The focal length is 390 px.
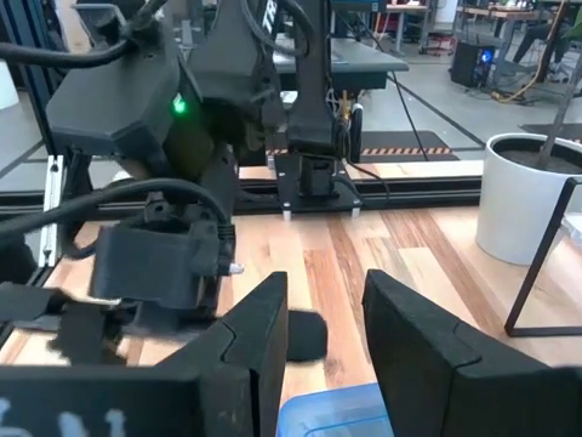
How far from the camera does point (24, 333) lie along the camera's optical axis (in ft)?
1.332

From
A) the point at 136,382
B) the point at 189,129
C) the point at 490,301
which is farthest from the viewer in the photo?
the point at 490,301

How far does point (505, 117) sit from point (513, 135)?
3511 mm

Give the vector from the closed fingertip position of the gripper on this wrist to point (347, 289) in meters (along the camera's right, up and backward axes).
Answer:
(0.057, -0.067, -0.363)

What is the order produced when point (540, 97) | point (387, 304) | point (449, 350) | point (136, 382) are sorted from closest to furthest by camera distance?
point (136, 382) → point (449, 350) → point (387, 304) → point (540, 97)

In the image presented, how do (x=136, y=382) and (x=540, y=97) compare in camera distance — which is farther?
(x=540, y=97)

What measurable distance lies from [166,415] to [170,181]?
199mm

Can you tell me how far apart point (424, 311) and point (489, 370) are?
22 millimetres

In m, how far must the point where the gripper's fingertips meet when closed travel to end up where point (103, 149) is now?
0.148

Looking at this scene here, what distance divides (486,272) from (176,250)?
43.7cm

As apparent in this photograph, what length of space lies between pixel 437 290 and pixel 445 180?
273 millimetres

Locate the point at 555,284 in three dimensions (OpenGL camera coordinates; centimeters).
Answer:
(32.6, -8.1, -47.8)

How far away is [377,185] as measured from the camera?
0.660 metres

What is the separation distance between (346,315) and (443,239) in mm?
214

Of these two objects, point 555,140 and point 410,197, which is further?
point 410,197

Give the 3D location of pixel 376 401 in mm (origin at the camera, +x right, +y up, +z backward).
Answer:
(74, -159, -339)

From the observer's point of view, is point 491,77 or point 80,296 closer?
point 80,296

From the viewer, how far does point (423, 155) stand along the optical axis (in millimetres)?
2758

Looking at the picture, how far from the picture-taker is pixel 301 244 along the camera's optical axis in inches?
21.67

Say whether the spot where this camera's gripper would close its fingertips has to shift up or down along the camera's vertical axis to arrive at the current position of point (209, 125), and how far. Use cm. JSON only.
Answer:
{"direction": "up", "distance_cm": 8.0}

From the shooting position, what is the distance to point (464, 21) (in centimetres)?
476.2

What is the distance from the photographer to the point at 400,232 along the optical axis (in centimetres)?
57.6

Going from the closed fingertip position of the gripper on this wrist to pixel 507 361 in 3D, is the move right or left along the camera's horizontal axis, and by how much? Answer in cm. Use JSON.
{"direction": "right", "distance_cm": 2.3}

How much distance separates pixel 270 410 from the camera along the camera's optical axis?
0.239 feet

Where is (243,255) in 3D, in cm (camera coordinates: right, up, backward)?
(-6.5, -5.0, -53.0)

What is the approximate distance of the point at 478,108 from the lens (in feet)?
12.296

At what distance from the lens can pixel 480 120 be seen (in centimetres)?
345.4
